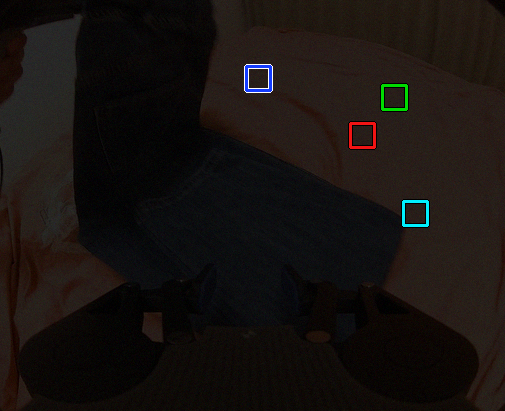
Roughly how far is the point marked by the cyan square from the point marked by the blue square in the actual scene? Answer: 431 mm
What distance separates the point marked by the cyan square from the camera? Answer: 240 mm
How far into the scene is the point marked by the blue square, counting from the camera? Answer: 478 mm
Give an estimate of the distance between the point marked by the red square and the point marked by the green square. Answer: 225 mm
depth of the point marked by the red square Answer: 331 mm
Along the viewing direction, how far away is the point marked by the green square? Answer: 419 mm
